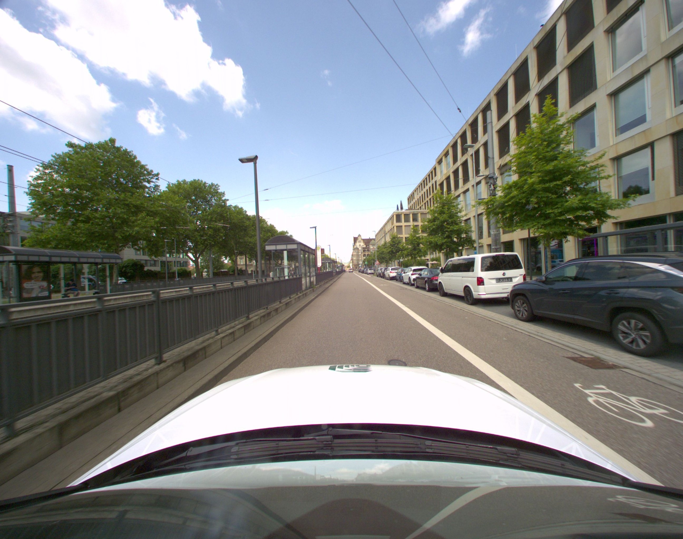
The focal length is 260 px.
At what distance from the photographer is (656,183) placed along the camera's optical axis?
12.8m

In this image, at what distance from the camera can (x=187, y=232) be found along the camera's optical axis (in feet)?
121

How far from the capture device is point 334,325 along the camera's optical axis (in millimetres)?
7070

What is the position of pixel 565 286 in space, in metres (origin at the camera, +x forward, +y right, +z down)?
(5.54, 4.76, 0.40)

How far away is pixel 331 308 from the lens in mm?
9976

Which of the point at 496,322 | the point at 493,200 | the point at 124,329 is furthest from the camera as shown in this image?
the point at 493,200

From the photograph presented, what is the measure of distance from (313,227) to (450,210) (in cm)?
1235

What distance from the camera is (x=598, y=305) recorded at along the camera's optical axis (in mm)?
4806

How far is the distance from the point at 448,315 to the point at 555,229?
7.01m

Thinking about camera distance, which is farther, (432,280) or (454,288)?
(432,280)

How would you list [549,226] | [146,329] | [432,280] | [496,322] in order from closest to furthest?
[146,329]
[496,322]
[549,226]
[432,280]

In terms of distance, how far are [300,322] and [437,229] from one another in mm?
19982

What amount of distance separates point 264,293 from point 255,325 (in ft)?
4.67

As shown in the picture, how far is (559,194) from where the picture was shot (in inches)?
514

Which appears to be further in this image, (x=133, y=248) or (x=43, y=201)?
(x=133, y=248)

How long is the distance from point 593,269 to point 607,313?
3.10ft

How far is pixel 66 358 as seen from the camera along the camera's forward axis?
2251 mm

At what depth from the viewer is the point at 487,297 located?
30.0 feet

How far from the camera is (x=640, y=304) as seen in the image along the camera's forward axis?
409cm

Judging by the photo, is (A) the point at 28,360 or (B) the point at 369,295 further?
(B) the point at 369,295

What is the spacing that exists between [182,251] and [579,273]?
5063 cm

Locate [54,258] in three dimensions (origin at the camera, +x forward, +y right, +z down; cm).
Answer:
(1362, -1555, -49)

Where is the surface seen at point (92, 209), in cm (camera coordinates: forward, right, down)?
(2575, -2557, -578)
